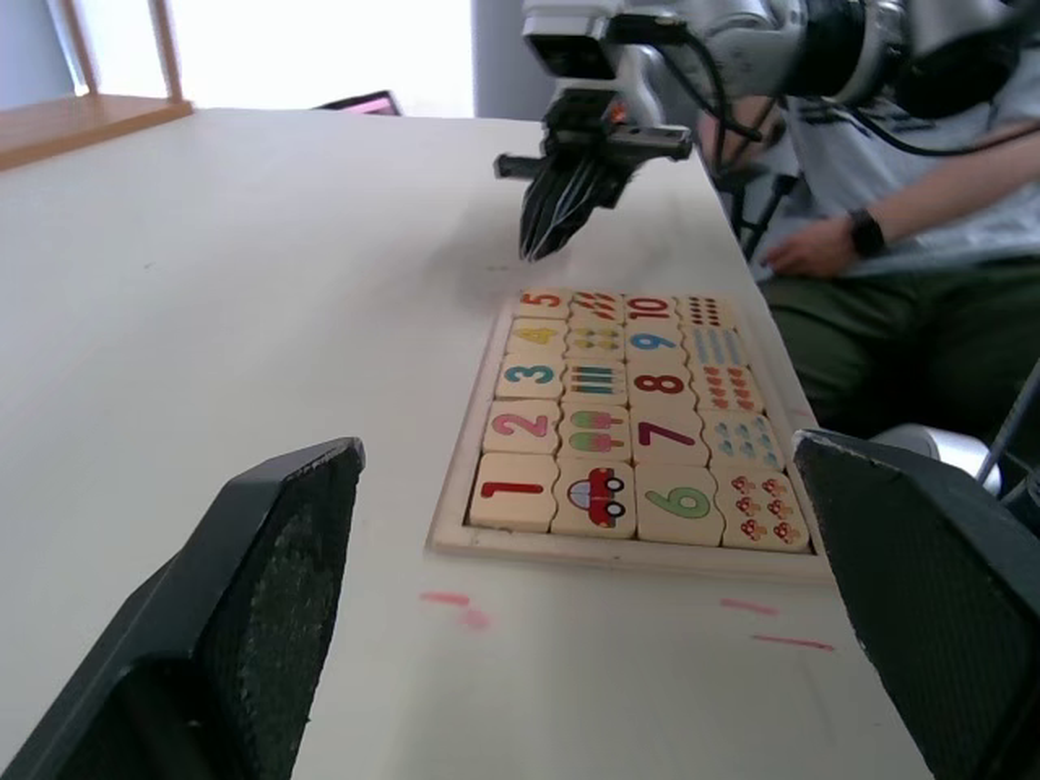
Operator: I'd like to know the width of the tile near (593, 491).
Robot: roughly 0.03 m
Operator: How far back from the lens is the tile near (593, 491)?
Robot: Its depth is about 0.22 m.
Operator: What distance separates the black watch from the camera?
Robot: About 0.89 m.
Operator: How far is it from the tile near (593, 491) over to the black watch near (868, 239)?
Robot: It's about 0.84 m.
